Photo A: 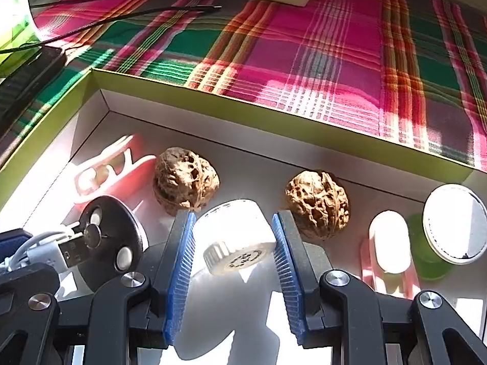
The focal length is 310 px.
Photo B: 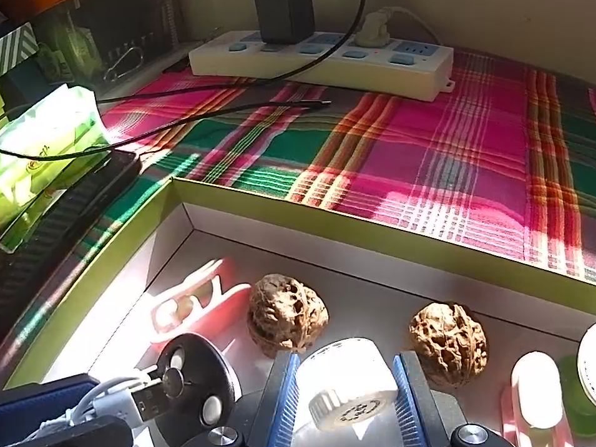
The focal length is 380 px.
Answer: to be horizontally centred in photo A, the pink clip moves right.
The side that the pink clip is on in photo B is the left.
